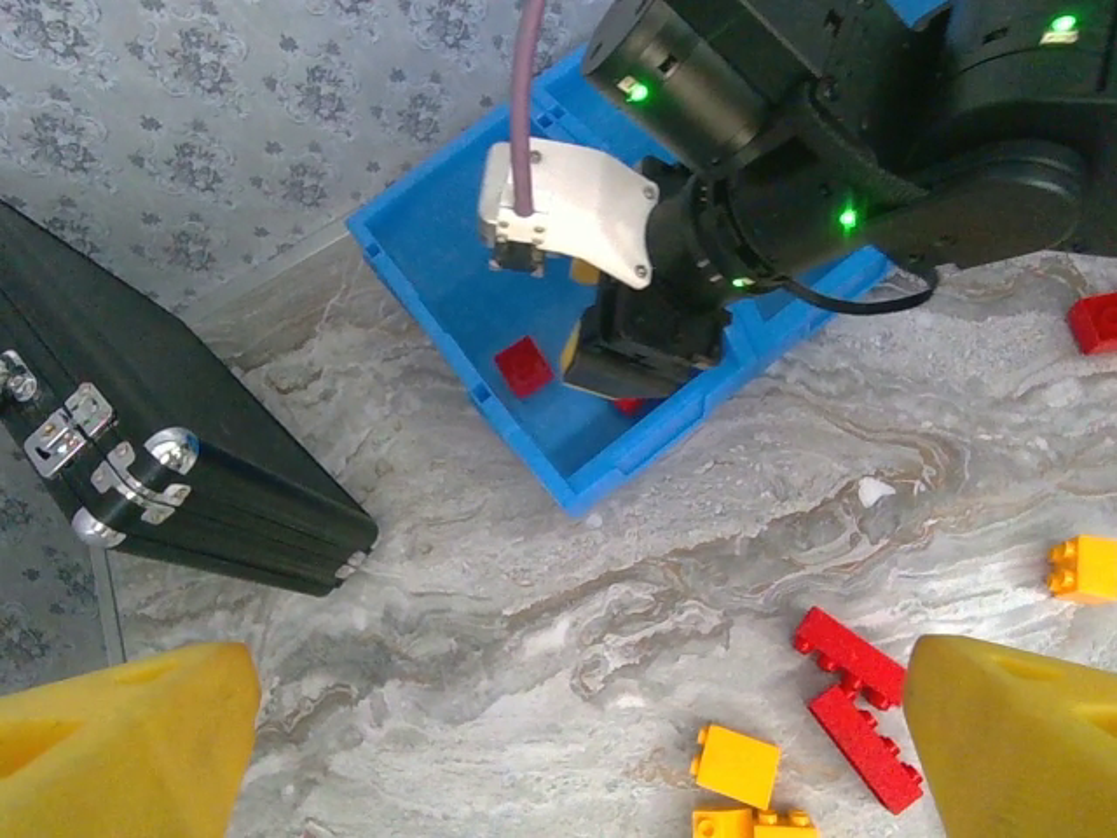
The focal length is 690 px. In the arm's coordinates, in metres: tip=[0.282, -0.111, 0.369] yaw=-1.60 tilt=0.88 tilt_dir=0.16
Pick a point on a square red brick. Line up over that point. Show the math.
Square red brick: pixel (522, 369)
Spot straight below the gripper: (707, 712)
Error right in the picture ≈ -0.112 m
Error up in the picture ≈ 0.226 m
Picture right, in the arm's axes = (cos(yaw), sin(yaw)) = (cos(-1.60), sin(-1.60)) = (-0.029, -1.000)
Picture up, in the arm's axes = (-sin(yaw), cos(yaw)) = (1.000, -0.029)
Move = error right · picture right + error up · picture up = -0.112 · (-0.029, -1.000) + 0.226 · (1.000, -0.029) = (0.229, 0.105) m
Target = tip + move = (0.282, -0.111) + (0.229, 0.105) = (0.511, -0.006) m
Length of the move = √(0.229² + 0.105²) = 0.252 m
Lined up before the move (within 0.02 m)? 0.252 ≥ 0.02, so no
